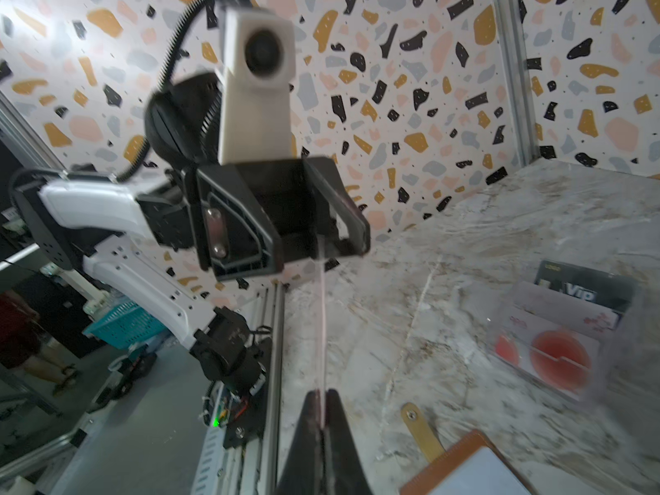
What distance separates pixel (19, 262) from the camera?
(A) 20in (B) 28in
(B) 28in

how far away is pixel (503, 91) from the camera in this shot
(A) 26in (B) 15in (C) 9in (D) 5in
(A) 26in

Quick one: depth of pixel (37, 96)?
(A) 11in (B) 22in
(B) 22in

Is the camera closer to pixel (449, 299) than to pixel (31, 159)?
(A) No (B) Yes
(B) Yes

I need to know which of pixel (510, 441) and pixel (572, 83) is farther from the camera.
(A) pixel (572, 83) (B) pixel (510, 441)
(A) pixel (572, 83)

